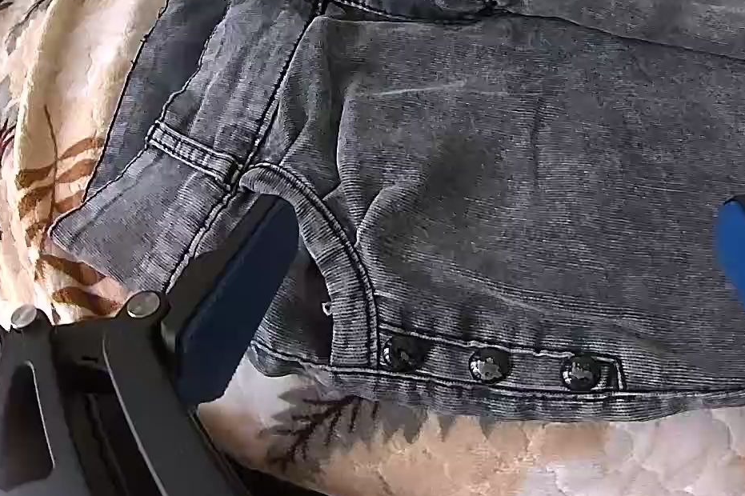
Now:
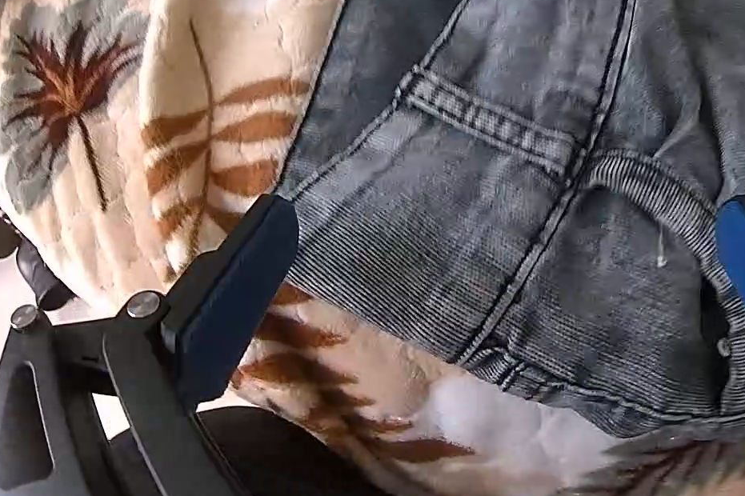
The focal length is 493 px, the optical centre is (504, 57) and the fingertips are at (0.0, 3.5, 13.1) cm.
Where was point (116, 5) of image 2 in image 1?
[4, 99]
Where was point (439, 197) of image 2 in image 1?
[154, 200]
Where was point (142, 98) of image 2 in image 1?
[15, 159]
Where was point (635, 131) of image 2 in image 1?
[275, 148]
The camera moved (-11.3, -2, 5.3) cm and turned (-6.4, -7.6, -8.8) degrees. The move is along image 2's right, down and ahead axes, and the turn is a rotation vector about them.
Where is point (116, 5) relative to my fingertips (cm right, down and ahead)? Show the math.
In image 1: (4, 99)
Lens distortion: too large to triangulate
Depth ~ 18.5 cm
Right of the camera ~ -19.1 cm
Down from the camera ~ -2.6 cm
From the fingertips = (right, down, depth) - fingertips = (-19.1, -2.6, 18.5) - (0.0, 3.5, 13.1) = (-19.1, -6.1, 5.4) cm
Would closing now pinch that exact spot? no
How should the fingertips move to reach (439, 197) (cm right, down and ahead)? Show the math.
In image 1: (154, 200)
Lens distortion: too large to triangulate
Depth ~ 13.4 cm
Right of the camera ~ -1.9 cm
Down from the camera ~ 3.9 cm
From the fingertips = (right, down, depth) - fingertips = (-1.9, 3.9, 13.4) - (0.0, 3.5, 13.1) = (-1.9, 0.4, 0.3) cm
Would closing now pinch that exact spot? yes
